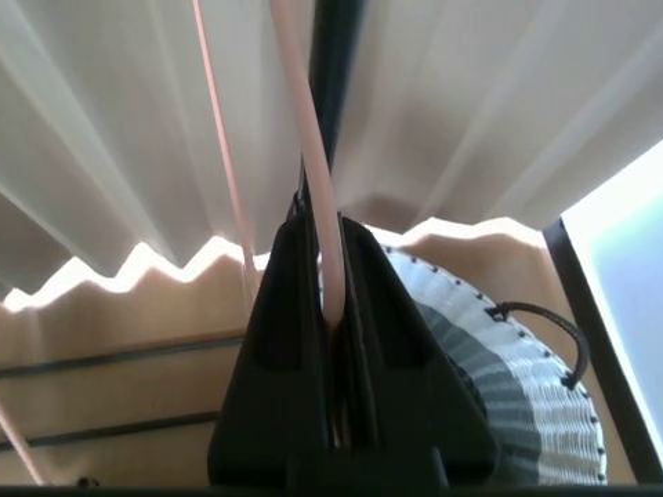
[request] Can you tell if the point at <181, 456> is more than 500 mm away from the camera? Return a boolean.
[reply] True
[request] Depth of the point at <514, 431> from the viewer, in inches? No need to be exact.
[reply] About 30 in from the camera.
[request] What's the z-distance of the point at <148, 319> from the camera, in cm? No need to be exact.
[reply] About 101 cm from the camera.
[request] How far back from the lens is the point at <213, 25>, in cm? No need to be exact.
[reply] The point at <213, 25> sits about 51 cm away.
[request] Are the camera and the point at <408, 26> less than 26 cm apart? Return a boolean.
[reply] False
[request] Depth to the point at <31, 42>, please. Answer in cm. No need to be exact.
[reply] The depth is 47 cm.
